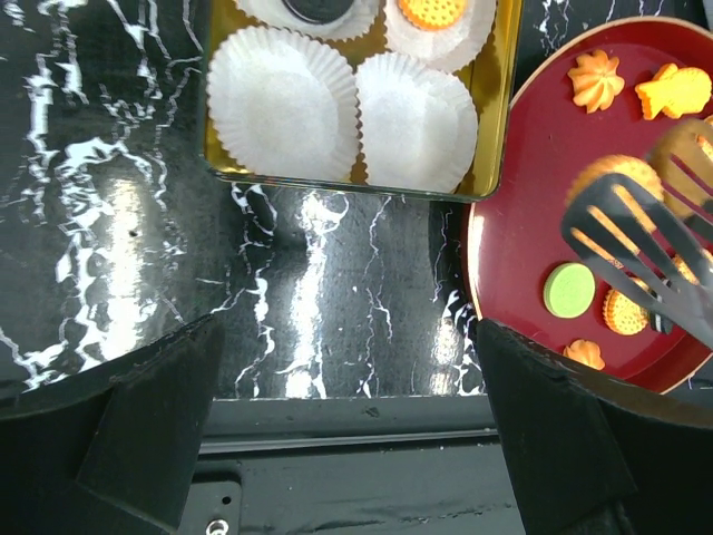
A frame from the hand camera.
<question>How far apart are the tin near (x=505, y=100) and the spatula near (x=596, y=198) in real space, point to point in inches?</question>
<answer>4.1</answer>
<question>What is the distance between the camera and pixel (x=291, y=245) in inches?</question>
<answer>11.2</answer>
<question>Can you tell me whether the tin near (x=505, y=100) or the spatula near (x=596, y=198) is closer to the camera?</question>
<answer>spatula</answer>
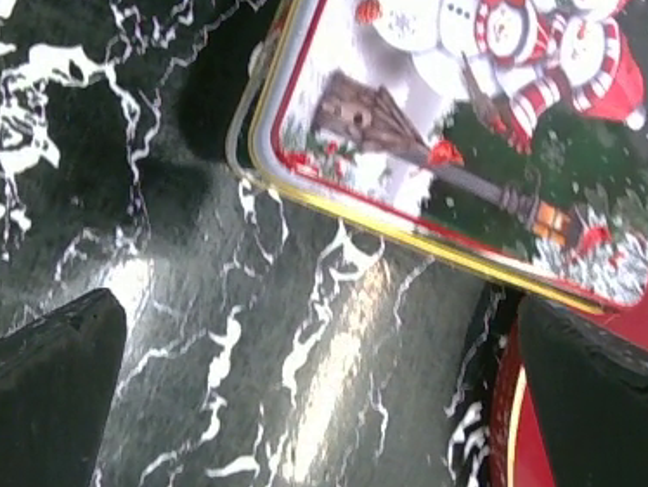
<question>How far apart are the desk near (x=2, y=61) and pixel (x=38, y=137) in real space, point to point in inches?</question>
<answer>1.1</answer>
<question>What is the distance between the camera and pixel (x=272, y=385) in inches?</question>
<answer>11.7</answer>
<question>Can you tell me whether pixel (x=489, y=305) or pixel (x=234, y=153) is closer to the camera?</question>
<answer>pixel (x=234, y=153)</answer>
